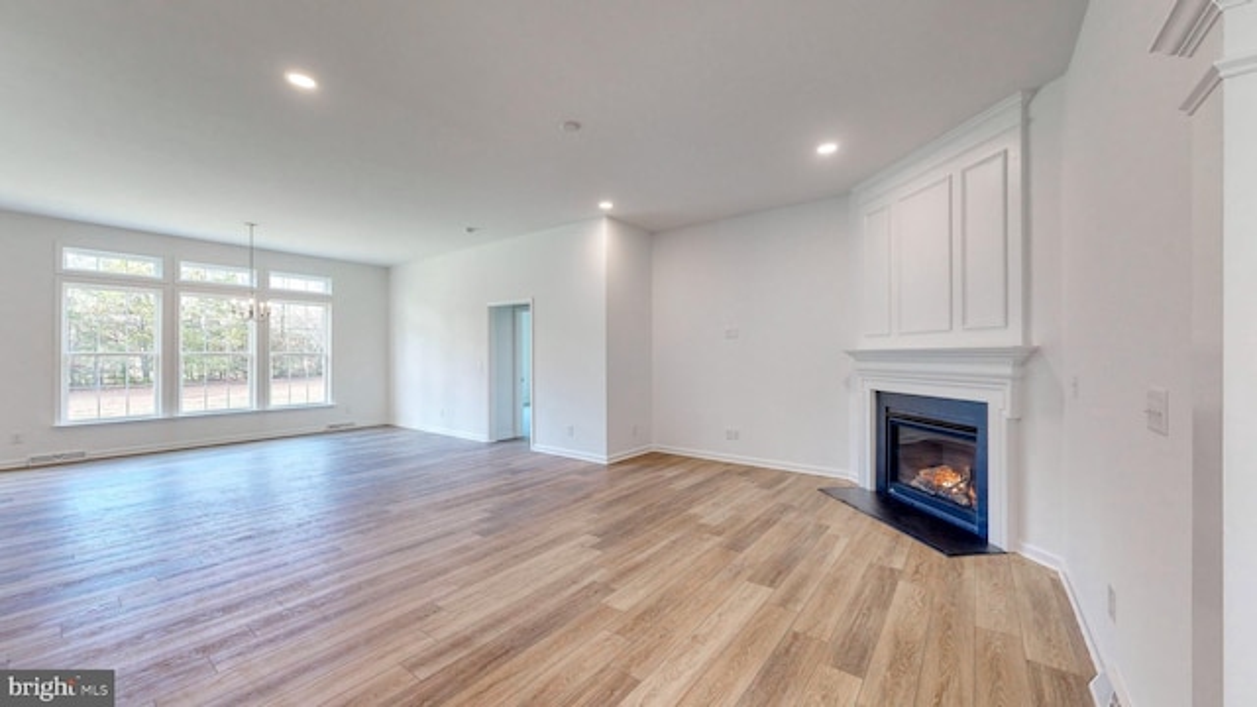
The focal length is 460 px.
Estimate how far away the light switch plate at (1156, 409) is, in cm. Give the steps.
Endpoints: (1158, 389), (1158, 434)
True size ≈ 13.4 cm
Size in pixels = 434 - 389 = 45 px
Depth = focal length * true size / size in pixels = 460 * 13.4 / 45 = 137.0 cm
